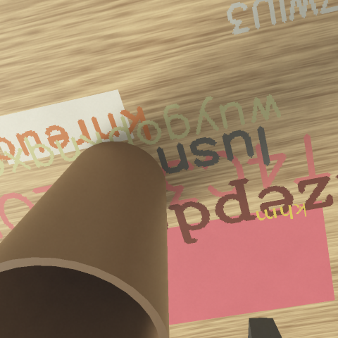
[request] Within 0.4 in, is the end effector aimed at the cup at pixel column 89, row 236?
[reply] No
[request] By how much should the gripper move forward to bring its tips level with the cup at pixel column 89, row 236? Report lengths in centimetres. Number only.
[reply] 6.2
